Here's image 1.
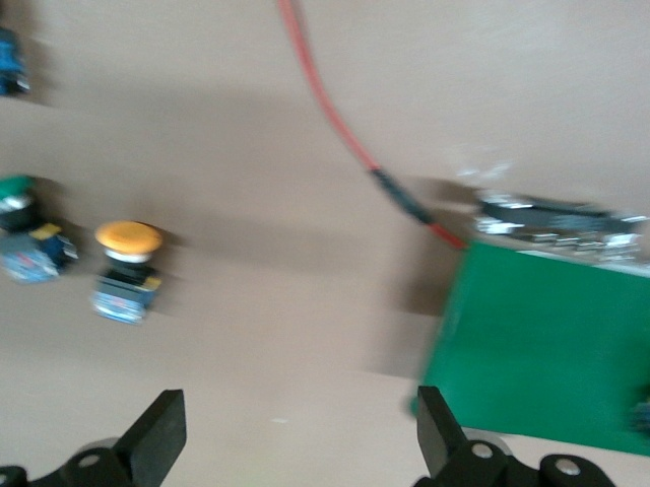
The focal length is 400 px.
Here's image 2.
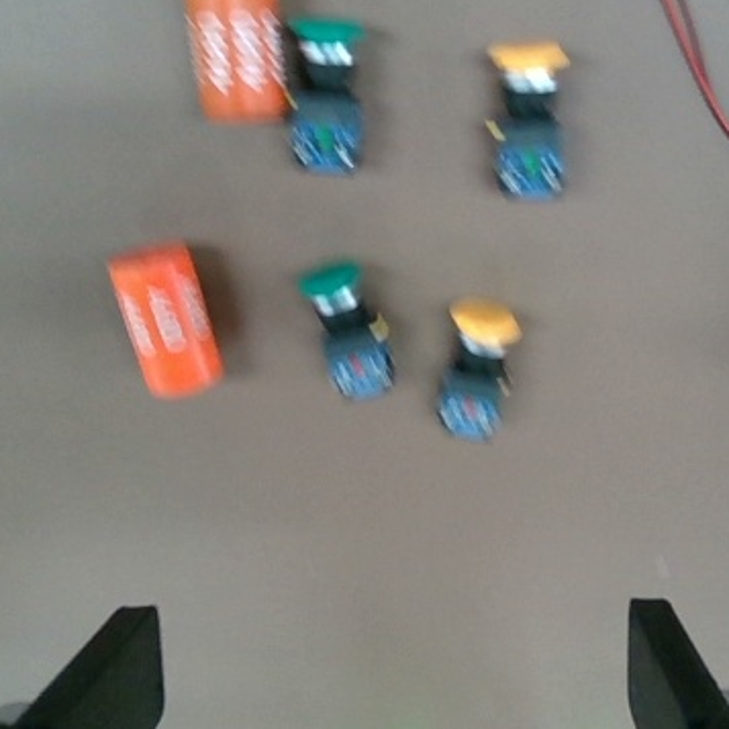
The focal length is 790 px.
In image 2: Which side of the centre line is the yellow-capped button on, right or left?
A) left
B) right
B
